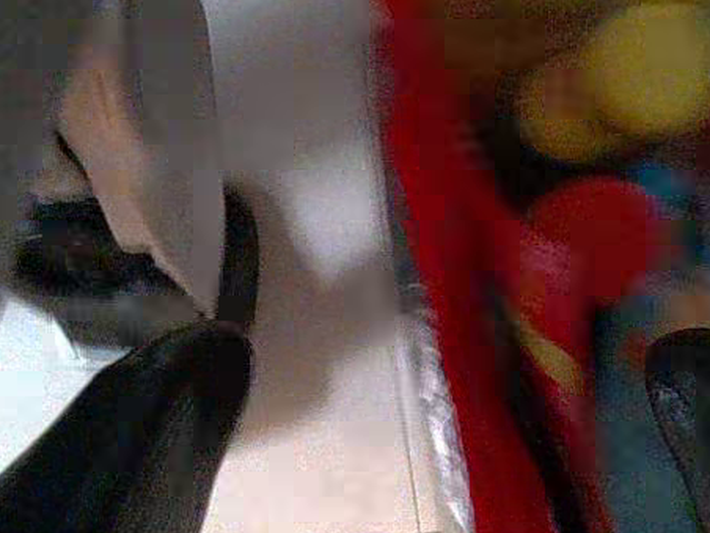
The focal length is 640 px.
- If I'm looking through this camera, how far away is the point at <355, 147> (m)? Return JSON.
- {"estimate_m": 0.472}
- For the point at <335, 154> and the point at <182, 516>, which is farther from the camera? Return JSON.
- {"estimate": "point at <335, 154>"}
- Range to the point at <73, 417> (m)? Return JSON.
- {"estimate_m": 0.069}
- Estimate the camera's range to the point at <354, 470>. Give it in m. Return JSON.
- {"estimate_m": 0.497}
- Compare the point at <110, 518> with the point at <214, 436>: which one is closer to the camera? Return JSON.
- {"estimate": "point at <110, 518>"}
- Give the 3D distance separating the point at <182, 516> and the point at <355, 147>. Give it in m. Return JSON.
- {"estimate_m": 0.412}
